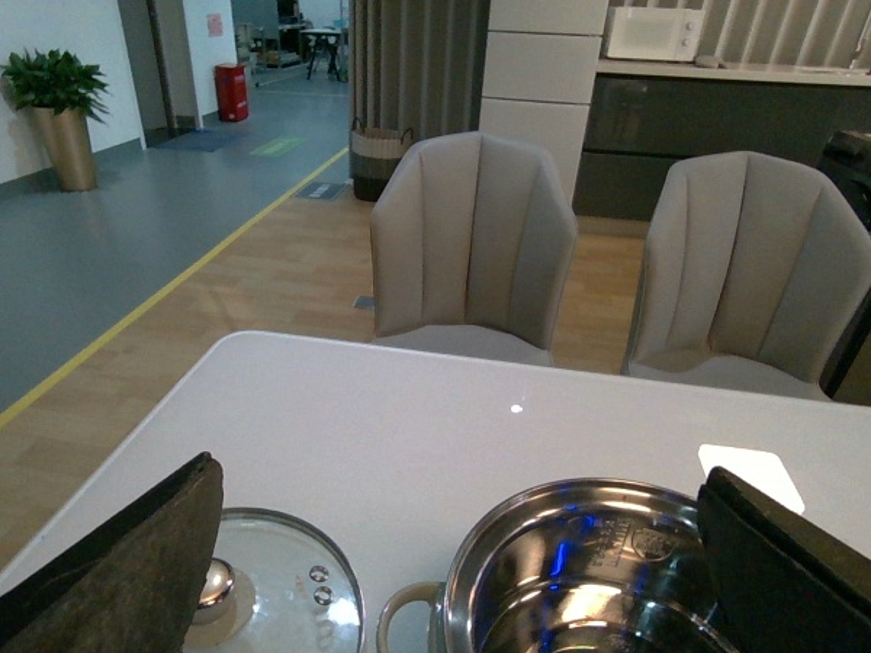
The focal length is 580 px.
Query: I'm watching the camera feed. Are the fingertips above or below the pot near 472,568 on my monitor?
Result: In the image, the fingertips are above the pot near 472,568.
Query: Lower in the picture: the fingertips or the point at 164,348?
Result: The fingertips are lower in the picture.
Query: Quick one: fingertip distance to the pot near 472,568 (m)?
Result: About 0.270 m from the pot near 472,568.
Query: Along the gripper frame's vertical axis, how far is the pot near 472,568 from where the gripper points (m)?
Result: Move 0.215 m down.
